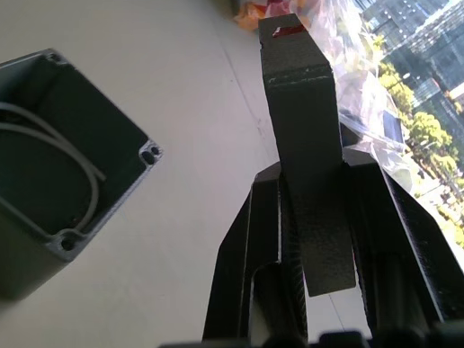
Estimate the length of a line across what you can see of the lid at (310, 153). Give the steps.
Actual size: about 1.5 cm
Edges: (280, 158), (342, 148)
Size in pixels = sqrt((342 - 280)^2 + (158 - 148)^2) = 63 px
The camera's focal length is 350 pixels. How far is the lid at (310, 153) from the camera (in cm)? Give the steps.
Distance = focal length * actual size / size in pixels = 350 * 1.5 / 63 = 8.3 cm
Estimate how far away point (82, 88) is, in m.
0.160
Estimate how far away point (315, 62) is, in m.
0.078
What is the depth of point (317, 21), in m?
0.545
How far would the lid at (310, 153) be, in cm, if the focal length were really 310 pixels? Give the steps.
Distance = focal length * actual size / size in pixels = 310 * 1.5 / 63 = 7.4 cm
